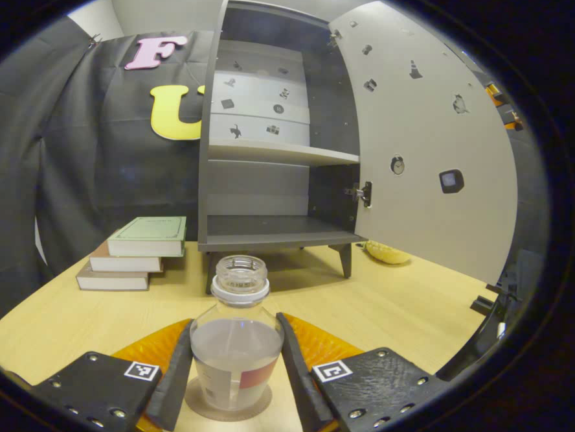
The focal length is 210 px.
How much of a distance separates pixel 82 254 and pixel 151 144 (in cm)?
68.7

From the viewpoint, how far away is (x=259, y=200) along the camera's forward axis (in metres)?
0.697

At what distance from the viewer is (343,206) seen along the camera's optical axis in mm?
598

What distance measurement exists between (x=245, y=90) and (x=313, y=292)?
2.617 ft

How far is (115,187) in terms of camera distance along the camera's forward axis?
0.634 metres

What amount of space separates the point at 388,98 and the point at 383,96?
2.3 cm

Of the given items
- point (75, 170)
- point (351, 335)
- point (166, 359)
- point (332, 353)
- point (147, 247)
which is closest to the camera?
point (166, 359)

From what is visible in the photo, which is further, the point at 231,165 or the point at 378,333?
the point at 231,165

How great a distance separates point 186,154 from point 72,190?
58.9 centimetres

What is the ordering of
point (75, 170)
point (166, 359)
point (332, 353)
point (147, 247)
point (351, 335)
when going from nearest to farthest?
1. point (166, 359)
2. point (332, 353)
3. point (351, 335)
4. point (147, 247)
5. point (75, 170)

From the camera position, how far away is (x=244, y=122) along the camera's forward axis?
0.663m

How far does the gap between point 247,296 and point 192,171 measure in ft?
2.635

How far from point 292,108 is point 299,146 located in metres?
0.441

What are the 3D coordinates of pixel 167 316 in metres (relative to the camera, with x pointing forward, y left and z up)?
(0.320, 0.228, -0.237)

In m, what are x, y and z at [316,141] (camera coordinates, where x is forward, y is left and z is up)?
(0.730, -0.123, 0.311)

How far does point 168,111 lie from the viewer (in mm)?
679

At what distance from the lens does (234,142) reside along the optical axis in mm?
361

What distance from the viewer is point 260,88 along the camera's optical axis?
26.19 inches

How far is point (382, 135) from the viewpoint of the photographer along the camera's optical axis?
445 mm

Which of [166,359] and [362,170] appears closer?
[166,359]

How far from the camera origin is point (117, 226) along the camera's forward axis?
2.187 feet

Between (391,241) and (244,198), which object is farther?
(244,198)

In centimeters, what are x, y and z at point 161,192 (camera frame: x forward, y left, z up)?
(72.8, 50.9, 11.5)
